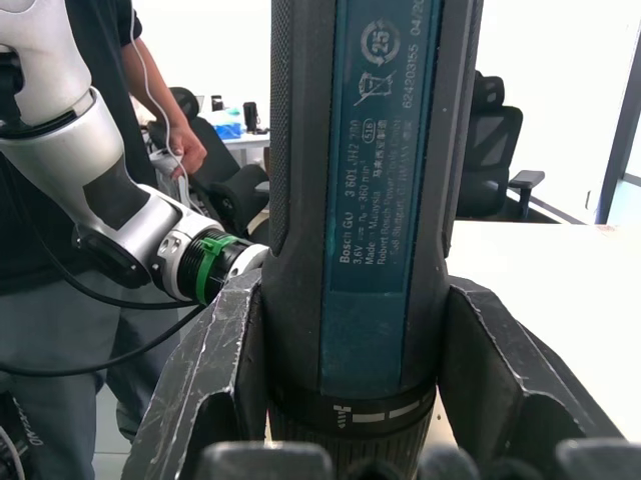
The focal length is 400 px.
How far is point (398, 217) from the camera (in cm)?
6.4
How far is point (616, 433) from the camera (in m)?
0.05
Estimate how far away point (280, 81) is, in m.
0.07
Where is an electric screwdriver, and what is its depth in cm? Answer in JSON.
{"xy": [373, 75], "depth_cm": 5.9}
